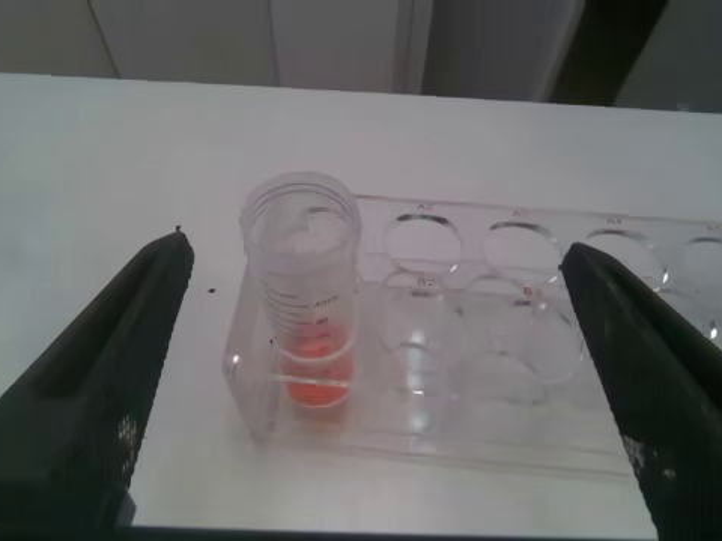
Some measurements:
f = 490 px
Distance of the spot at pixel (361, 196) from the lens? (Unit: millimetres)
Approx. 264 mm
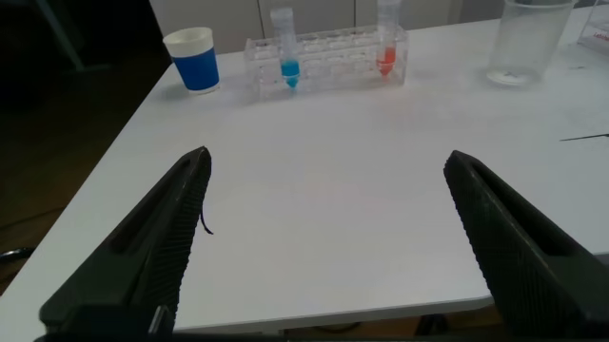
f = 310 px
Distance of the spot at pixel (361, 189) from the lens? (Unit: millimetres)
Approx. 315 mm
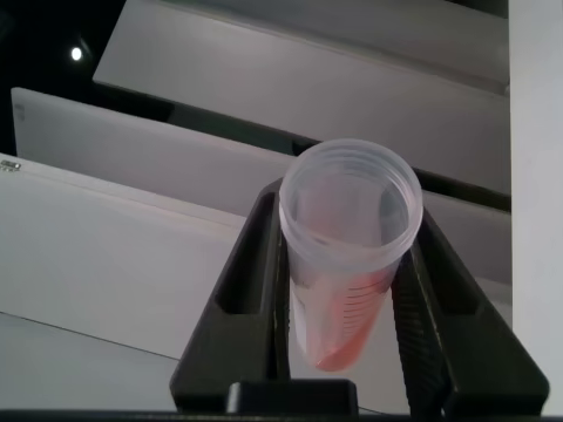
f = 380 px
Distance of the spot at pixel (336, 99) from the lens? (Unit: millimetres)
Approx. 1489 mm
